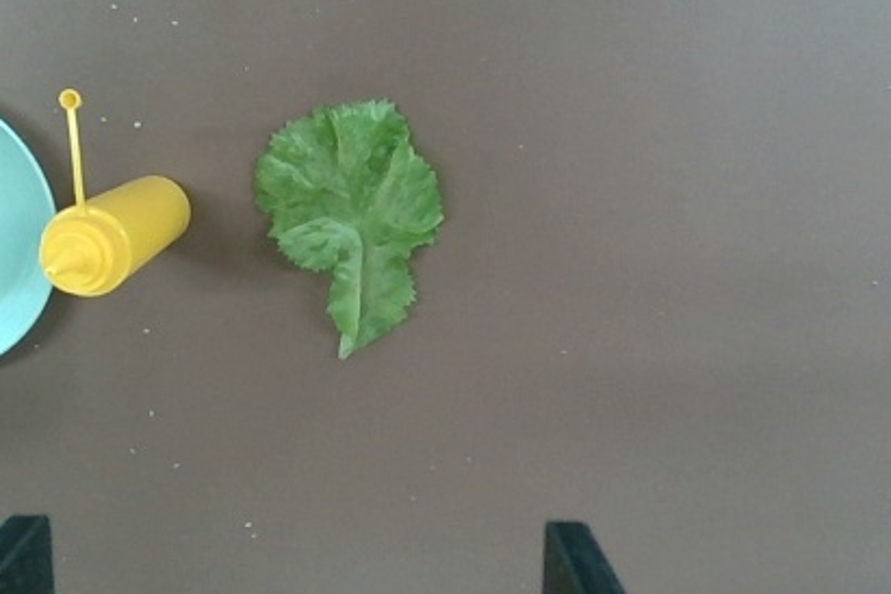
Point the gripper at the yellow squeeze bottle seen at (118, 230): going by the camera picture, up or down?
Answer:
Up, in the camera frame.
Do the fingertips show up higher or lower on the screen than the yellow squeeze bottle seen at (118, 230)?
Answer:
In the image, the fingertips appear lower than the yellow squeeze bottle seen at (118, 230).
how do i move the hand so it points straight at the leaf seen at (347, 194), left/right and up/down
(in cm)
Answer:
Roughly 0.6 cm to the right and 4.2 cm up.
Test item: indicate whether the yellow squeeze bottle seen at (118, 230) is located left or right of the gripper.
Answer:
Should be left.
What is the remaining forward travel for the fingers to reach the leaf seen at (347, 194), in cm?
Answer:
39.3 cm in the pointing direction.
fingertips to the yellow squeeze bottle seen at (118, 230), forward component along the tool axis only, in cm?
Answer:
About 27.1 cm, forward only.
